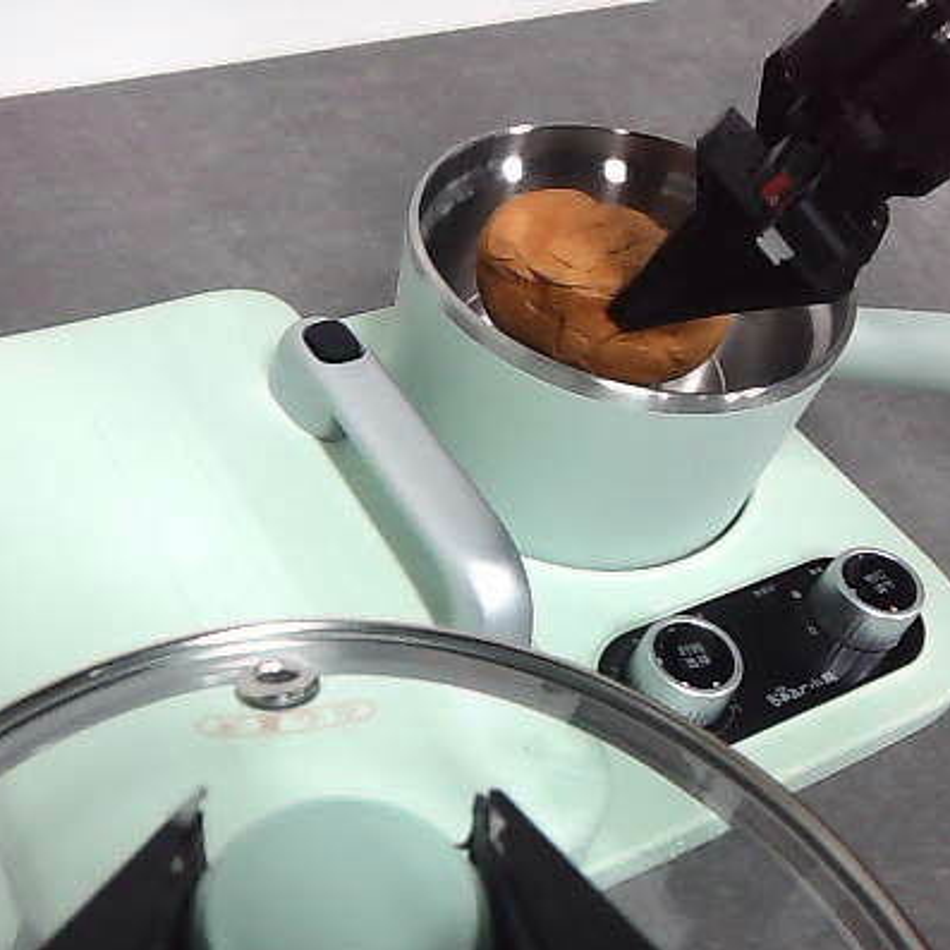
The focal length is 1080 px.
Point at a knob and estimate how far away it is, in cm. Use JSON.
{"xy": [687, 664], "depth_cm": 35.5}
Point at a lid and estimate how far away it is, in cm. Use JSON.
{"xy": [252, 719], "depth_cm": 18.4}
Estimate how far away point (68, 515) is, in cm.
35.0
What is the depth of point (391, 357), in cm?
41.3
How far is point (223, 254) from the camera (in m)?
0.590
